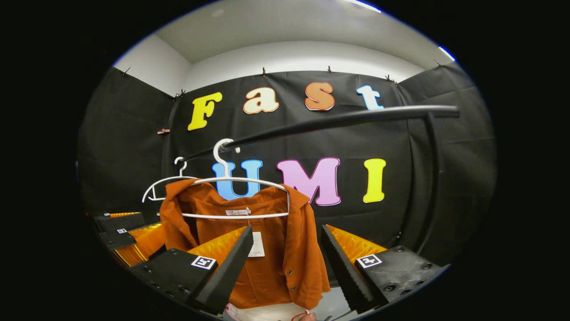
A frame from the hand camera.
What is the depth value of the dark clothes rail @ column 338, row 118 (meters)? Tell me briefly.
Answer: Roughly 0.165 m from the viewpoint.
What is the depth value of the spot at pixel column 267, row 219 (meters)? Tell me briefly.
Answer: Roughly 0.323 m from the viewpoint.
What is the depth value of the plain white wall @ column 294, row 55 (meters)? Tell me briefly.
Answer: Roughly 1.058 m from the viewpoint.
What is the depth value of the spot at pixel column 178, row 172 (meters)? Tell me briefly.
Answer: Roughly 0.829 m from the viewpoint.
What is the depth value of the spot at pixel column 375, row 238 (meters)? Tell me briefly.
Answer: Roughly 0.710 m from the viewpoint.
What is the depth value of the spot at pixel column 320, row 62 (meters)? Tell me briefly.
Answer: Roughly 1.016 m from the viewpoint.
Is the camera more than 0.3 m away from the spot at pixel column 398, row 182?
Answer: yes
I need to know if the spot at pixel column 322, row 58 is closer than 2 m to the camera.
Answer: yes
